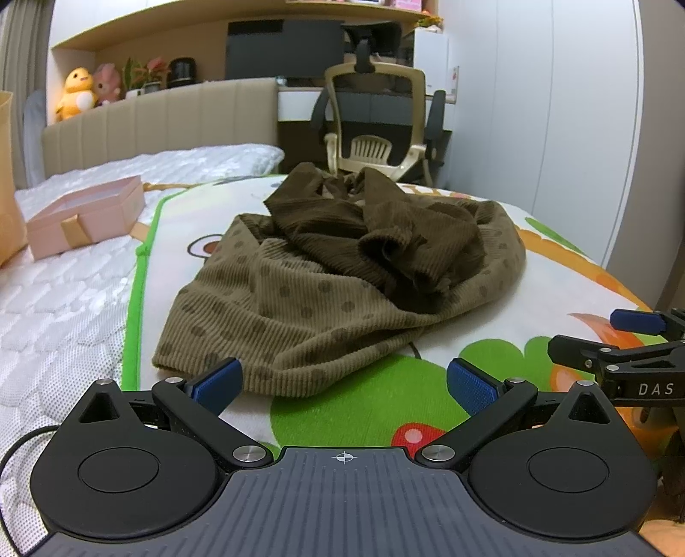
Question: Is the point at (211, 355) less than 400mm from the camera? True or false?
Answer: True

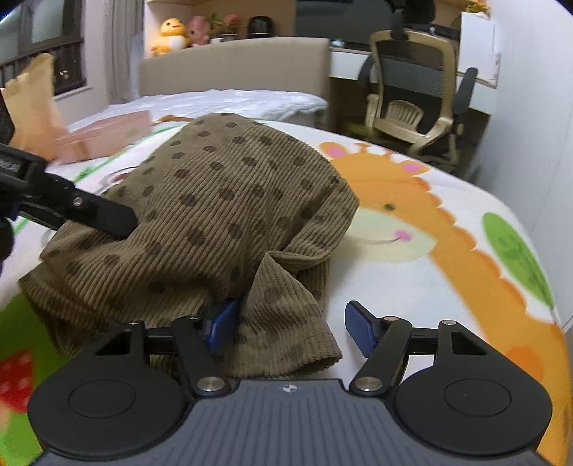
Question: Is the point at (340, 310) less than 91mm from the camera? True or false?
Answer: False

